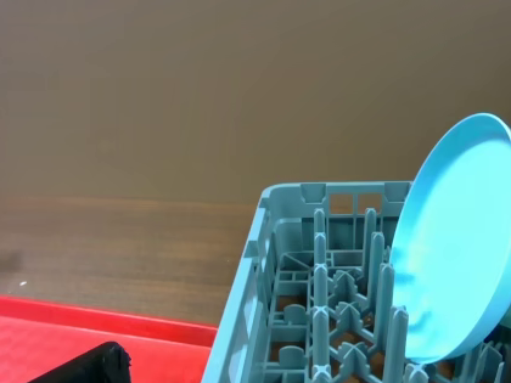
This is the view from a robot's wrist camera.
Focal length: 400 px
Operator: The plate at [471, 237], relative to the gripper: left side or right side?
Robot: Right for the plate at [471, 237].
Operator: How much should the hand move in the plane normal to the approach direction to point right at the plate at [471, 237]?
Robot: It's 4.6 in to the right and 2.6 in down in the gripper's frame.
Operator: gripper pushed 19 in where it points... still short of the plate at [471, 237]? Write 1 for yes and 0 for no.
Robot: 0
